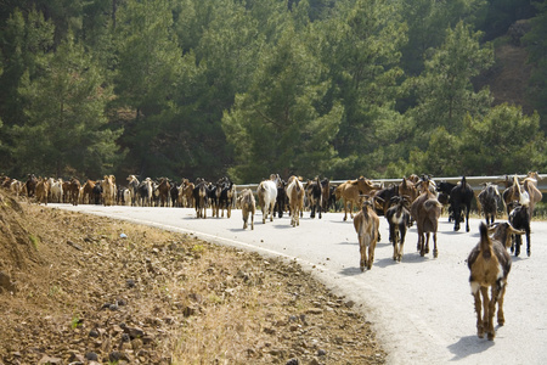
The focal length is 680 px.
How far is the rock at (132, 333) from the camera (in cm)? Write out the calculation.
Endpoints: (123, 332), (144, 332)
True span ~ 25.6 cm
Span in pixels = 144 - 123 = 21 px
Distance from the camera = focal length * true span / span in pixels = 680 * 25.6 / 21 = 829.0 cm
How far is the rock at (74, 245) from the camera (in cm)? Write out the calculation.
Endpoints: (66, 241), (83, 250)
True span ~ 36.9 cm
Span in pixels = sqrt((83 - 66)**2 + (250 - 241)**2) = 19 px
Distance from the camera = focal length * true span / span in pixels = 680 * 36.9 / 19 = 1320.6 cm
